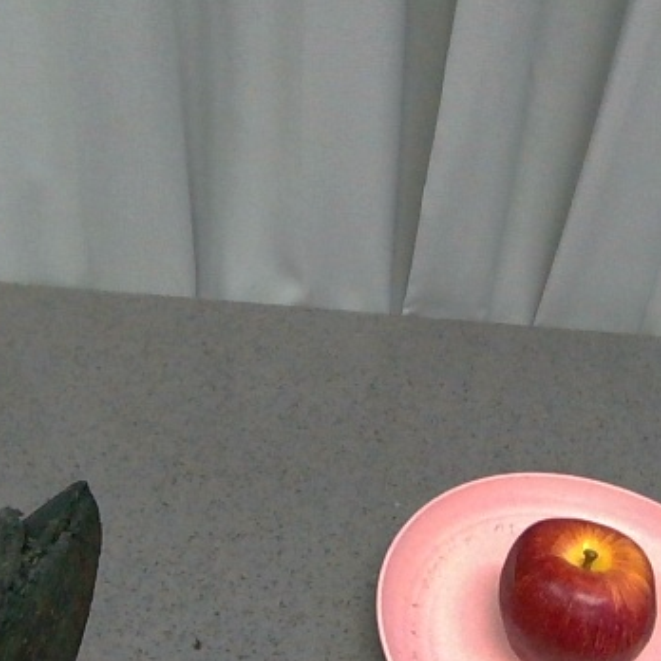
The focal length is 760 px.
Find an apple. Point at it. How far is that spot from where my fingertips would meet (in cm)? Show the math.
Where the fingertips would meet: pixel (415, 510), depth: about 10.2 cm
Apple: pixel (578, 584), depth: about 36.1 cm
Ahead = object depth - fingertip depth = 36.1 - 10.2 = 25.9 cm
Right of the fingertips: about 10.4 cm
Down from the fingertips: about 8.2 cm
Straight-line distance = sqrt(ahead^2 + right^2 + down^2) = sqrt(25.9^2 + 10.4^2 + 8.2^2) = 29.1 cm
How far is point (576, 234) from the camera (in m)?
0.660
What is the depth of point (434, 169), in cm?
63.6
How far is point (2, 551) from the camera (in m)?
0.081
